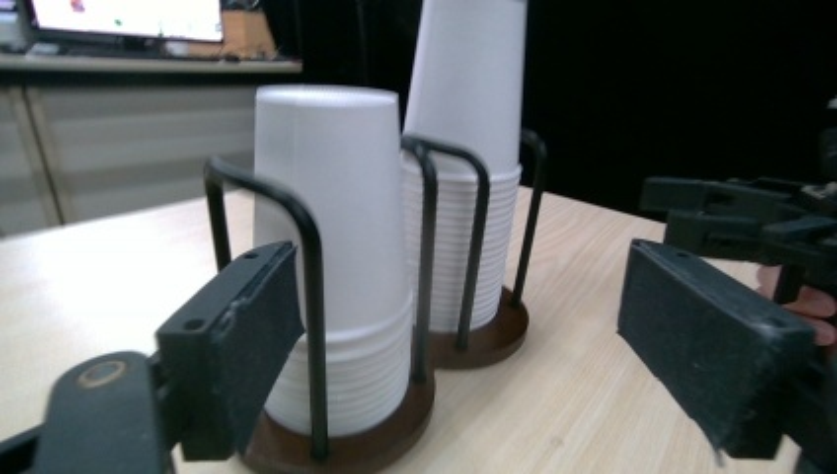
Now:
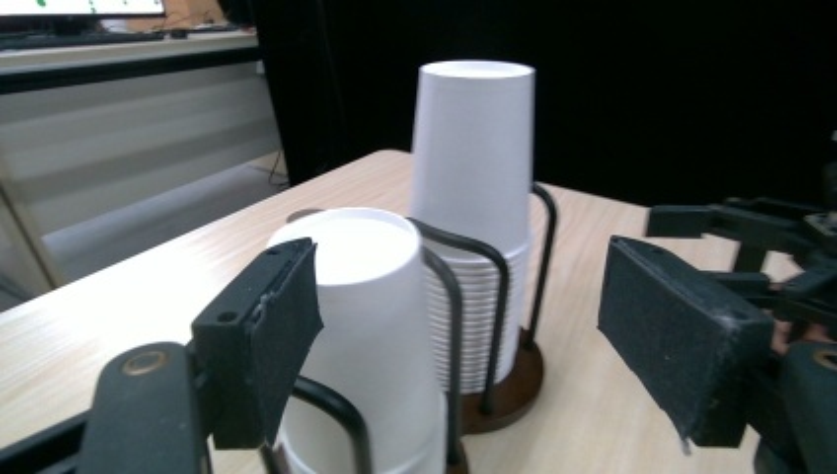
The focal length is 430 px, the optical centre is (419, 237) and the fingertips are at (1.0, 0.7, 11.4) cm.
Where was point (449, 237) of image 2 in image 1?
[437, 143]
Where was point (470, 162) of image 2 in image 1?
[463, 76]
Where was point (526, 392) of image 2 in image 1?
[504, 339]
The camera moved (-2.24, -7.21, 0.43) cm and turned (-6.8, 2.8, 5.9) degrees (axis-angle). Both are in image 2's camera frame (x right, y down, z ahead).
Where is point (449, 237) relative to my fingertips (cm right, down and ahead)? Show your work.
Same point in image 1: (437, 143)
Lens distortion: small
With the camera's turn undone = (437, 143) rotated by (6.8, -2.8, -5.9) degrees = (403, 88)
Shift in y = 88 - 237 = -149 px
Pixels from centre = 88 - 237 = -149 px
Depth = (focal length * move down - pixels from centre * move ahead) / shift = (430 * (-7.21) - (-149) * 0.43) / (-149) = (-3100.3 - (-64.07)) / (-149) = -3036.23 / (-149) = 20.4 cm
Right of the camera = (x - centre x) * depth / focal length = (449 - 419) * 20.4 / 430 = 1.4 cm
Down from the camera = (y - centre y) * depth / focal length = (237 - 237) * 20.4 / 430 = 0.0 cm
Offset = (right, down, depth) - fingertips = (1.4, 0.0, 20.4) - (1.0, 0.7, 11.4) = (0.4, -0.7, 9.0) cm
Between the fingers? no
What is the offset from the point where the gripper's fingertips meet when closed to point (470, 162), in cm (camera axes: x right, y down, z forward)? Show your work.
Same point in image 1: (463, 76)
Lens distortion: small
With the camera's turn undone = (463, 76) rotated by (6.8, -2.8, -5.9) degrees = (423, 13)
Shift in y = 13 - 162 = -149 px
Pixels from centre = 13 - 237 = -224 px
Depth = (focal length * move down - pixels from centre * move ahead) / shift = (430 * (-7.21) - (-224) * 0.43) / (-149) = (-3100.3 - (-96.32)) / (-149) = -3003.98 / (-149) = 20.2 cm
Right of the camera = (x - centre x) * depth / focal length = (470 - 419) * 20.2 / 430 = 2.4 cm
Down from the camera = (y - centre y) * depth / focal length = (162 - 237) * 20.2 / 430 = -3.5 cm
Offset = (right, down, depth) - fingertips = (2.4, -3.5, 20.2) - (1.0, 0.7, 11.4) = (1.4, -4.2, 8.8) cm
Between the fingers? no
